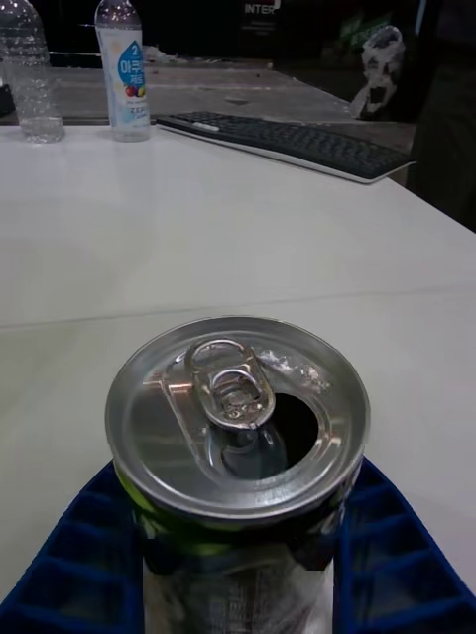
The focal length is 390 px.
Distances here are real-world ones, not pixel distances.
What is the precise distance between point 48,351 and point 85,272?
0.298ft

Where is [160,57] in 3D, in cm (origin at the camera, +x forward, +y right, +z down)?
(502.1, -96.3, -342.1)

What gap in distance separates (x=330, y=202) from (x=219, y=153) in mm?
223

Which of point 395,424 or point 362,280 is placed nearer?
point 395,424

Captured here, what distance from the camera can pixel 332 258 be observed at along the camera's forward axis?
34.1 cm

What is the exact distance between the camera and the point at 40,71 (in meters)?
0.553

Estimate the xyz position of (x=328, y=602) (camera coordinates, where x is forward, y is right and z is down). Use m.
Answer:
(0.138, 0.034, 0.101)

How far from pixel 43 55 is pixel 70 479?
0.623 m

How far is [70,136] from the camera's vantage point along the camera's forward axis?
2.071 feet

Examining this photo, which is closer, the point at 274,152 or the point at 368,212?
the point at 368,212

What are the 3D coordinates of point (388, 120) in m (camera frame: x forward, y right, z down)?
(4.417, 1.765, -2.289)

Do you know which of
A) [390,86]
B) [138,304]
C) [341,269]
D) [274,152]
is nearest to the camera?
[138,304]

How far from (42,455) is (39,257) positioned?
7.79 inches

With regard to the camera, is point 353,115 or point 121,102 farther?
point 353,115

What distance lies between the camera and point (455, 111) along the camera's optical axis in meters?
1.106

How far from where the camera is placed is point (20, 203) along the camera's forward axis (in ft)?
1.341

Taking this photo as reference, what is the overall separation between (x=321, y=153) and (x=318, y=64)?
5.481m

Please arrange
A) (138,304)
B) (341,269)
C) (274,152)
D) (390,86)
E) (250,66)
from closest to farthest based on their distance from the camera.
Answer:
(138,304) → (341,269) → (274,152) → (390,86) → (250,66)

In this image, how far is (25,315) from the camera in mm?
260

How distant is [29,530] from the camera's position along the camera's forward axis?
15.3cm

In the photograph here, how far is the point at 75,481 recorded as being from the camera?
170mm

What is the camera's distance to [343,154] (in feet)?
1.809

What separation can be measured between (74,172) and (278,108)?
449.6 cm
